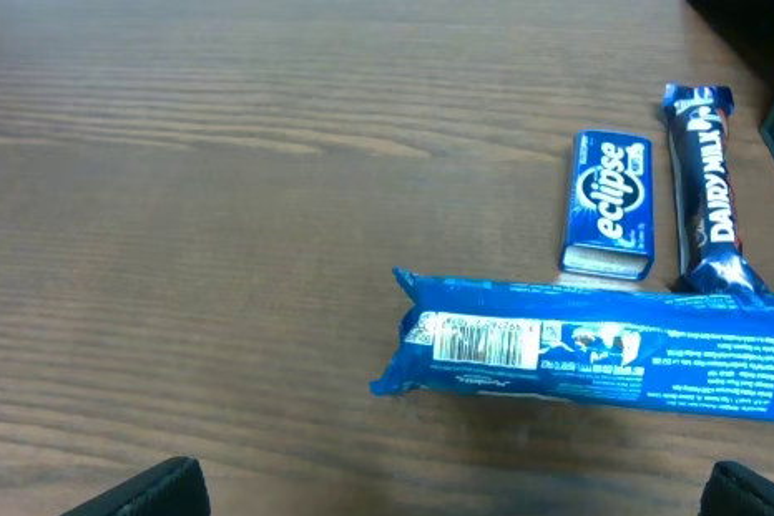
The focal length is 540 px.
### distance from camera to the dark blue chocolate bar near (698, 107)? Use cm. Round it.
28 centimetres.

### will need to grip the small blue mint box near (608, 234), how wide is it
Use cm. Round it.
4 centimetres.

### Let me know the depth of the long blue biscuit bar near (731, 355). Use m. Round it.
0.18 metres.

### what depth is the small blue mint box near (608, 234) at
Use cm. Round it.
23 centimetres.

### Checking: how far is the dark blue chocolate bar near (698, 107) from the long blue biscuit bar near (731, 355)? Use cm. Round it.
16 centimetres.

